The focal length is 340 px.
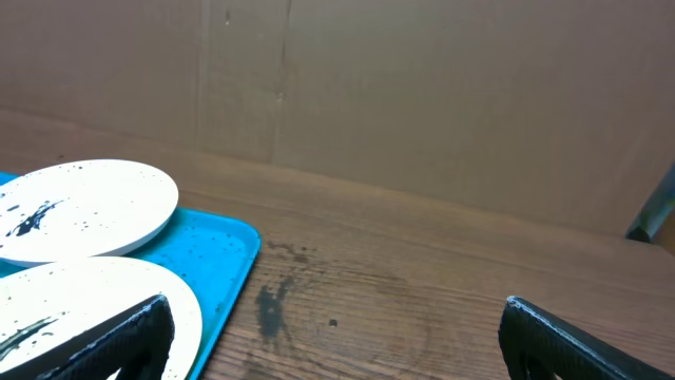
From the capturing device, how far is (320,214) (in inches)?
19.56

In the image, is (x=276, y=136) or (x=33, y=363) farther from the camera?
(x=276, y=136)

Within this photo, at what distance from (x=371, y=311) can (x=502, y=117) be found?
0.391m

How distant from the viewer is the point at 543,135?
0.550 m

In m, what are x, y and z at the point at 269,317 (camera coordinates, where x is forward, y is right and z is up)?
(0.316, -0.060, -0.119)

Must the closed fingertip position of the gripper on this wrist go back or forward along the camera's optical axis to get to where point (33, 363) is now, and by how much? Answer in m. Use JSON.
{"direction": "back", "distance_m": 0.036}

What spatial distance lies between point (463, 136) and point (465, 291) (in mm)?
277

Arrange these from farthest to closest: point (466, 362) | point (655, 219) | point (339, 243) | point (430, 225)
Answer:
point (655, 219) > point (430, 225) > point (339, 243) > point (466, 362)

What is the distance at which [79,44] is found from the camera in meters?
0.595

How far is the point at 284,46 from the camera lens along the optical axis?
55.2cm

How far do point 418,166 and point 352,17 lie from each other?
0.264 m

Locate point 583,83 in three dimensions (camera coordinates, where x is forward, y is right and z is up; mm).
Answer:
(511, 376, 158)

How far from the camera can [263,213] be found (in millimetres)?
474

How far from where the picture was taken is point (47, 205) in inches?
15.10

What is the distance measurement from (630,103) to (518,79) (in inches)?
6.70

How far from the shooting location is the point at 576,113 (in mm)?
530

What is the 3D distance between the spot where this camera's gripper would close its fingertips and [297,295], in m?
0.267

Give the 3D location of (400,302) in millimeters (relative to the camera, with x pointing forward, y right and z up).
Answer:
(361, 70, -120)

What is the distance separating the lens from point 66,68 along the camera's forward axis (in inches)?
24.19

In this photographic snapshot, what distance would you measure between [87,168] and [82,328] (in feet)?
0.792

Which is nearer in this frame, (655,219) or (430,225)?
(430,225)

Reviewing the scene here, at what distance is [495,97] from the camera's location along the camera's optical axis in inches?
21.18

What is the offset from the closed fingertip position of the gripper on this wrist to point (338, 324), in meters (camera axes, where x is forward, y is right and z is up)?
(0.227, 0.004, -0.093)

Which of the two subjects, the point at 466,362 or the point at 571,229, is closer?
the point at 466,362

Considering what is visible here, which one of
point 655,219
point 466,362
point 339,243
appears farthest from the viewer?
point 655,219

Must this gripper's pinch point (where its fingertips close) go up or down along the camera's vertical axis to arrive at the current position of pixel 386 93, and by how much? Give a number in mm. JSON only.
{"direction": "up", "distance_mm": 190}

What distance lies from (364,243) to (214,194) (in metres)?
0.229
